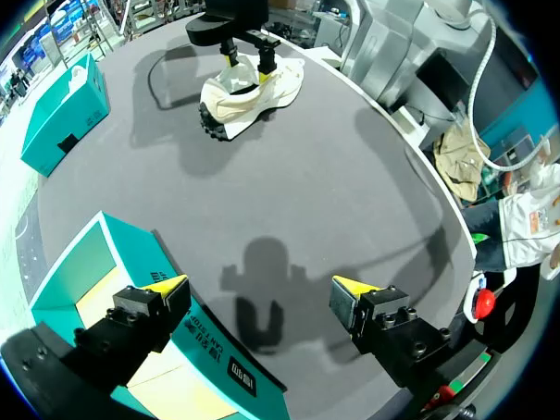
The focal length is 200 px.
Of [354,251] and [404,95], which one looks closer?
[354,251]

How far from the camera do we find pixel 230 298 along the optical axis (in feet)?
0.913

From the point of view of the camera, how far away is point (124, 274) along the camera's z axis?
141 millimetres

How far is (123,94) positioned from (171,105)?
0.730 ft

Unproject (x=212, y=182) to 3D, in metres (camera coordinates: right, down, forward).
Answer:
(-0.118, -0.048, 0.326)

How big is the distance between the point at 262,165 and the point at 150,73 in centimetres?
49.8

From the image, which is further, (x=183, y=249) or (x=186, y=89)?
(x=186, y=89)

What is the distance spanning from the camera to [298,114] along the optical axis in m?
0.397

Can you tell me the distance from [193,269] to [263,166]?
21.4cm

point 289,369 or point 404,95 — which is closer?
point 289,369

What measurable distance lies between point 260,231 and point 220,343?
188 millimetres

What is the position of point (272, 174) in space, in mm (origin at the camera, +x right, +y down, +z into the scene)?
(-13, -64, 346)

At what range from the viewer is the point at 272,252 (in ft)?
1.014

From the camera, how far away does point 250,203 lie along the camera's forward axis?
0.325 meters

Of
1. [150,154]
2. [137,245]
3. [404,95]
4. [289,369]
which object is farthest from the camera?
[404,95]

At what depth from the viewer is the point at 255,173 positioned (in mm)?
342

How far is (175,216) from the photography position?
0.984ft

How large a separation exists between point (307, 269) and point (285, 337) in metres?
0.121

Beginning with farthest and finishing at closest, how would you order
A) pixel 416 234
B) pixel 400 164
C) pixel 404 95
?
pixel 404 95, pixel 400 164, pixel 416 234

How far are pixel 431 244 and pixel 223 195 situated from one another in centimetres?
47.4

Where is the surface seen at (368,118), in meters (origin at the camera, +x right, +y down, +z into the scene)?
(0.234, -0.235, 0.433)

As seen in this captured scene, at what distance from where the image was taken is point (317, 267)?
0.312 meters

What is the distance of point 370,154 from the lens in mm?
396
